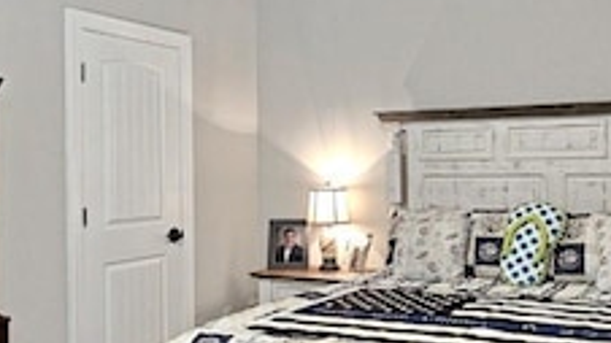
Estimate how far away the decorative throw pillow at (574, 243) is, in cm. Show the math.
Opposite edges: (573, 213), (569, 281)
Actual span ≈ 32.1 cm
Span in the image = √((573 - 569)² + (281 - 213)²) = 68 px
Focal length ≈ 760 px
Depth = focal length · actual span / span in the image = 760 · 32.1 / 68 = 358.8 cm
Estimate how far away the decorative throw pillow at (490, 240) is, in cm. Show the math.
Opposite edges: (489, 210), (485, 278)
Actual span ≈ 35.2 cm
Span in the image = √((489 - 485)² + (278 - 210)²) = 68 px
Depth = focal length · actual span / span in the image = 760 · 35.2 / 68 = 393.4 cm
